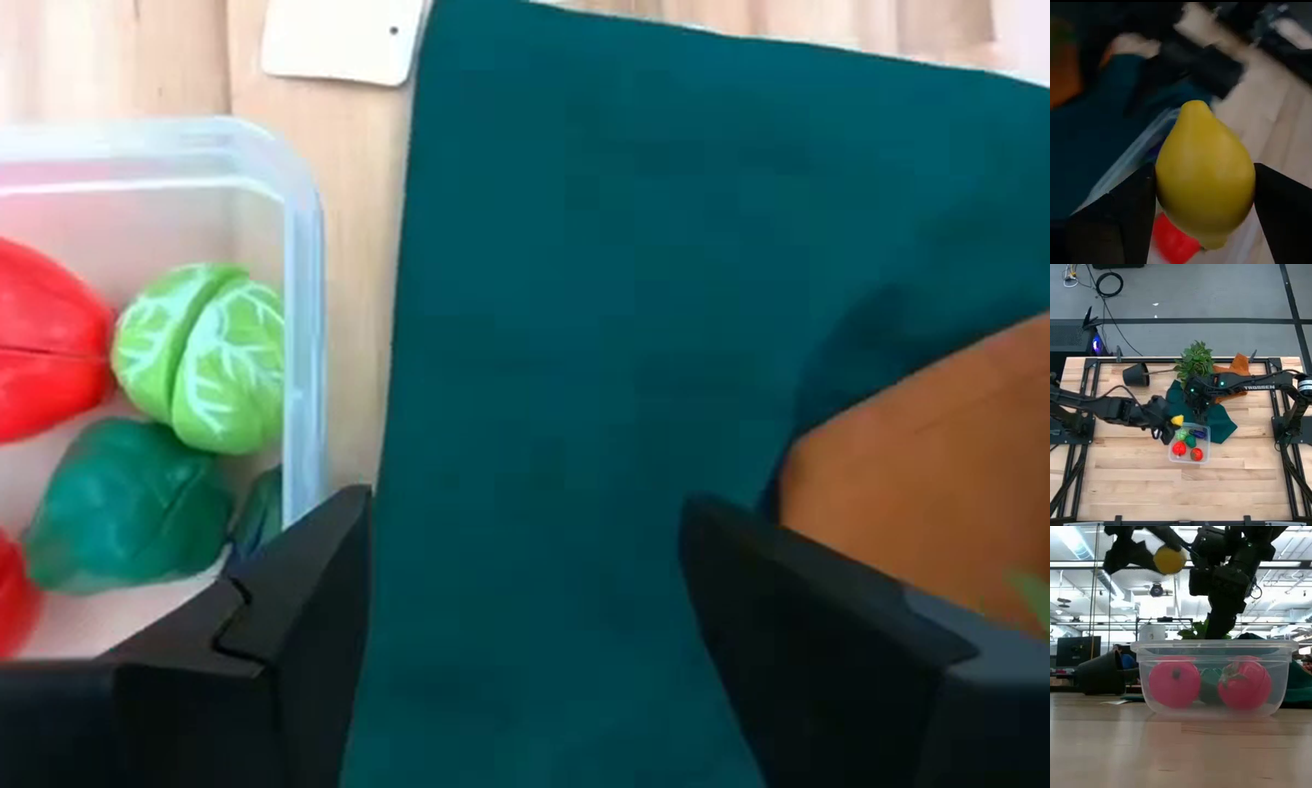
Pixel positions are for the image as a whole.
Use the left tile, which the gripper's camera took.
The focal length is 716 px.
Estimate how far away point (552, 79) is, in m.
0.22
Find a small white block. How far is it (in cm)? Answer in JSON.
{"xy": [344, 33], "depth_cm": 22.8}
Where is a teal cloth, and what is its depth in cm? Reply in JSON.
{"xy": [637, 285], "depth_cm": 20.8}
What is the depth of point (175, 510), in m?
0.18
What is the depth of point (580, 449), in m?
0.21
